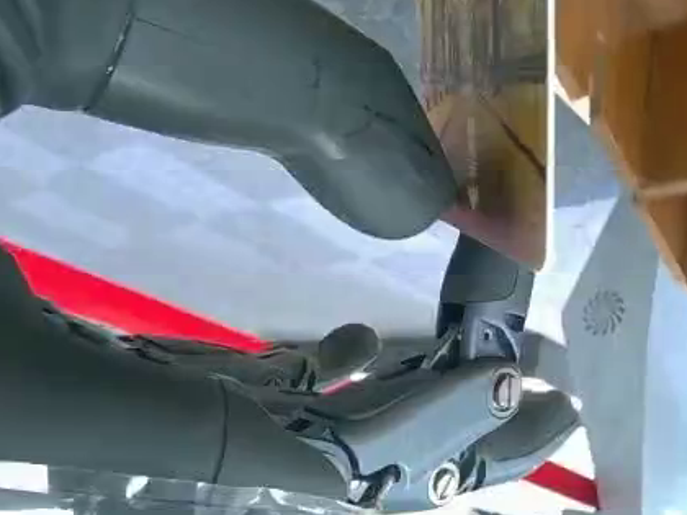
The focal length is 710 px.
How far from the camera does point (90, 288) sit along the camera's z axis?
766mm

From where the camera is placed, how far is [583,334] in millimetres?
1308

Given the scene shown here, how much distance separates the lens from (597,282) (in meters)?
1.323

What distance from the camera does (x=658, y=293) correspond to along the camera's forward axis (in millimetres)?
1231

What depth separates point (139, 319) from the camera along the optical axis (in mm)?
789
